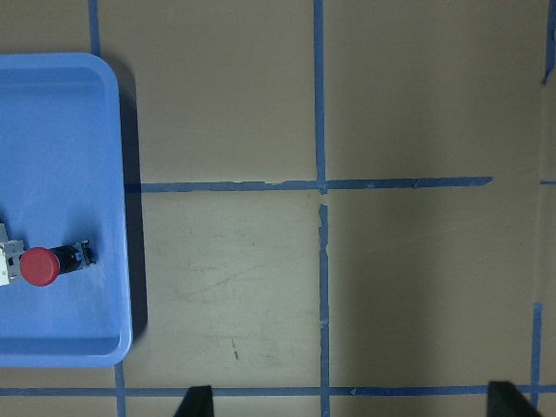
Q: Teleop here, how wide is the button near (53, 263) so I can set the jaws?
A: 4.0 cm.
Q: Need depth of the button near (53, 263) from the camera.
A: 43.4 cm.
